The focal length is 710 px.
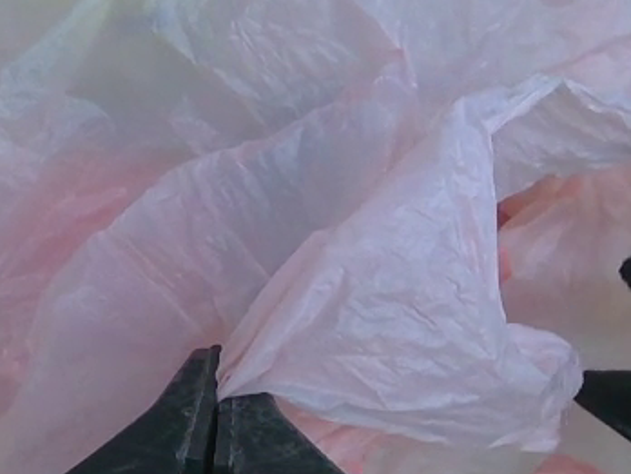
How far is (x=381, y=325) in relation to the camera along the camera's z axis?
13.5cm

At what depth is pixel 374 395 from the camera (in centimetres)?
13.4

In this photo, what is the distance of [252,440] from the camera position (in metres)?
0.093

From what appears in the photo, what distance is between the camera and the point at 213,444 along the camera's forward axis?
9.4cm

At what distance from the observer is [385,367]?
13.5cm

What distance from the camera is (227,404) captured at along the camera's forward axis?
0.110 m

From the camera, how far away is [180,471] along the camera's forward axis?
81 millimetres
